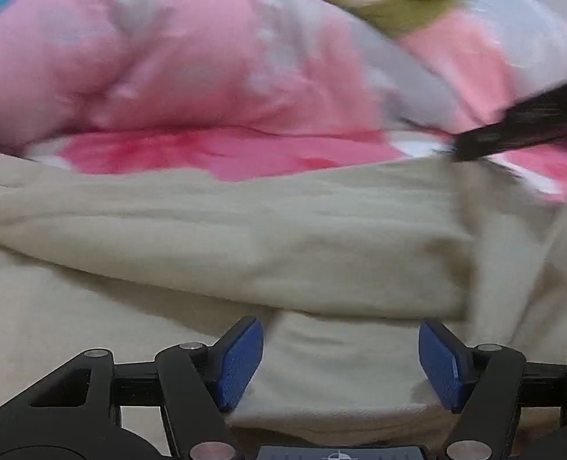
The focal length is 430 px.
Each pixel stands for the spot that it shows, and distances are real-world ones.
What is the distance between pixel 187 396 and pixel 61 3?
472 millimetres

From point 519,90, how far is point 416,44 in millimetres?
197

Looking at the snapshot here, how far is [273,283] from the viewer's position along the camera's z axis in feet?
0.61

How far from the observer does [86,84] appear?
42.1 centimetres

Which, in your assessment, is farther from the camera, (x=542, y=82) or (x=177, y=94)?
(x=542, y=82)

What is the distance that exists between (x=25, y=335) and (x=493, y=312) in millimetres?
221

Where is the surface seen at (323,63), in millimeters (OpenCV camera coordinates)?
(46, -206, 510)

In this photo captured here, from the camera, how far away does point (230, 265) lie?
7.52 inches

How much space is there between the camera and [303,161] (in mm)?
483

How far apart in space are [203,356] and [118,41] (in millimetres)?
435

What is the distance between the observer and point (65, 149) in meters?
0.43

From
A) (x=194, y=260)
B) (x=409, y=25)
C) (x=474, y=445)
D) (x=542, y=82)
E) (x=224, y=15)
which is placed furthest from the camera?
(x=542, y=82)

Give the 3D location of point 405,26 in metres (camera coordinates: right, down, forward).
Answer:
(0.156, -0.273, 0.518)

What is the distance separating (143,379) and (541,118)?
155mm

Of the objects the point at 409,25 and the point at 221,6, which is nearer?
the point at 221,6

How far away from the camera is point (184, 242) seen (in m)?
0.20

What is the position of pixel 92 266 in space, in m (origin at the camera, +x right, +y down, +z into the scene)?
(-0.109, 0.020, 0.228)

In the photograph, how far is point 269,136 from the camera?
1.716ft

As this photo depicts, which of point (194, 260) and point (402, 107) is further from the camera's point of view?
point (402, 107)

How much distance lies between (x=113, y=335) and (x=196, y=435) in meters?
0.15

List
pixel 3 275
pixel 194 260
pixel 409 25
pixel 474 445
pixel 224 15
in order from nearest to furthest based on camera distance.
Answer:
1. pixel 474 445
2. pixel 194 260
3. pixel 3 275
4. pixel 224 15
5. pixel 409 25

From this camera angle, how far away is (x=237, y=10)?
456 millimetres

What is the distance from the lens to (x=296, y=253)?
0.620ft
